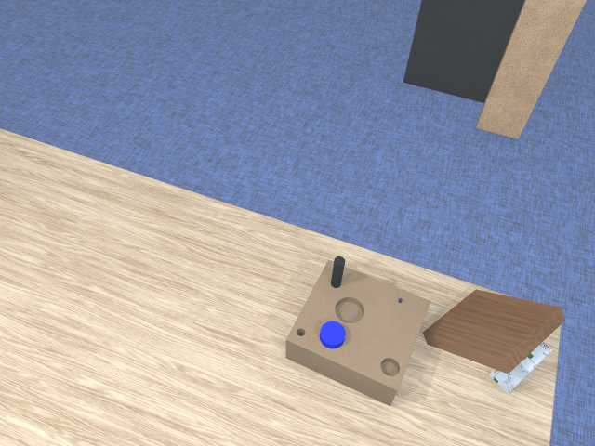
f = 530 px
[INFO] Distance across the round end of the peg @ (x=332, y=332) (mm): 38 mm
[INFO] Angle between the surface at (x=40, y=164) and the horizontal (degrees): 0°
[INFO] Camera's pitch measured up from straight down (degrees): 37°
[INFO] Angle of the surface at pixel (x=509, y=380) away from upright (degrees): 0°
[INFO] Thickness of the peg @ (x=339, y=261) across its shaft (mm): 17 mm
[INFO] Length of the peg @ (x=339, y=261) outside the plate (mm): 67 mm
